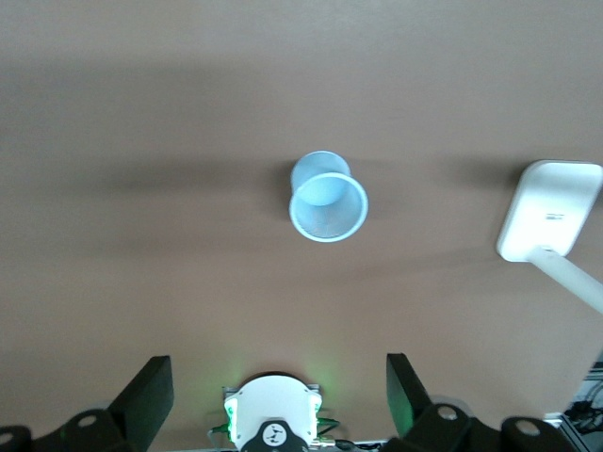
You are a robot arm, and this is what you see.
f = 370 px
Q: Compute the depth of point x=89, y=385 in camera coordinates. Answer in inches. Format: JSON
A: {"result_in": 26.4}
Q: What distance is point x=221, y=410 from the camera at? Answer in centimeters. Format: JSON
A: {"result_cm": 73.5}
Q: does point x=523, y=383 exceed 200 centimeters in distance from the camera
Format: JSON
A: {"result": false}
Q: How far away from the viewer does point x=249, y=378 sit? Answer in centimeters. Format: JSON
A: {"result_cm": 69.6}
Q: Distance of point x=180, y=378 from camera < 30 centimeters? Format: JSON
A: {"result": false}
